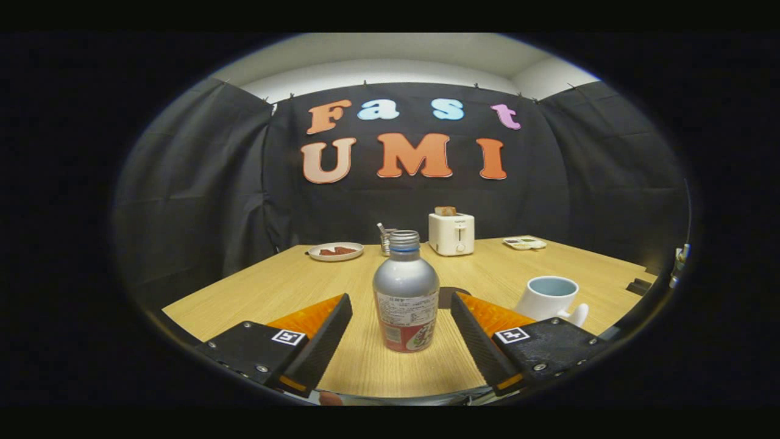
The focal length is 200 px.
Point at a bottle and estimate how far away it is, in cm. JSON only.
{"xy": [406, 294], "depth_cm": 16.2}
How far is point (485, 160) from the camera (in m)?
0.752
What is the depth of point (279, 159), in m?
0.753
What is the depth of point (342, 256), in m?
0.573
